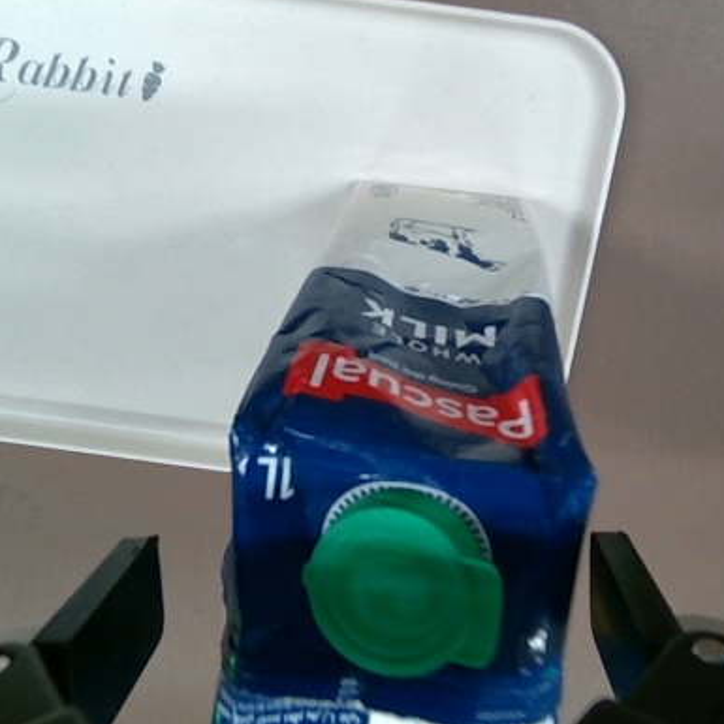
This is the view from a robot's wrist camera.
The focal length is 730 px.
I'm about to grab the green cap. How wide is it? I'd say 1.4 in.
